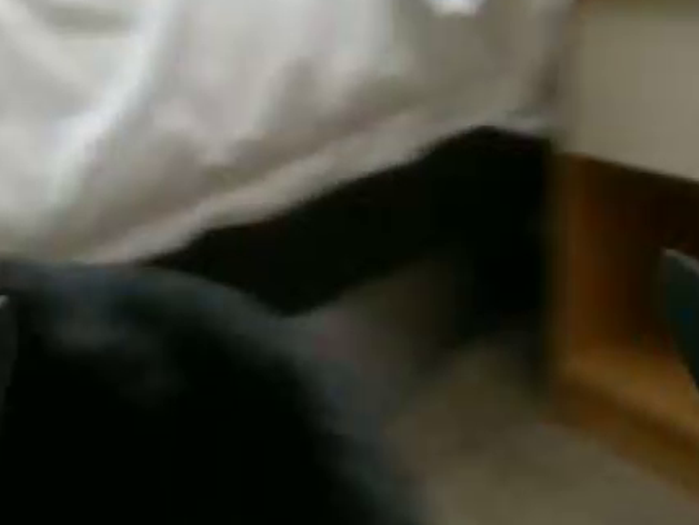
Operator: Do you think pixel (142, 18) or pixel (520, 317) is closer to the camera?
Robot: pixel (142, 18)
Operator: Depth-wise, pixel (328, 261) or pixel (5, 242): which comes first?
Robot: pixel (5, 242)
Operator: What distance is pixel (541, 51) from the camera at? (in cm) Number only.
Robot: 88.8
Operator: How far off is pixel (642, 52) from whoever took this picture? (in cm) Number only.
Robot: 86.0
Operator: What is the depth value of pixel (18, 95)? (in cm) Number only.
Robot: 57.9
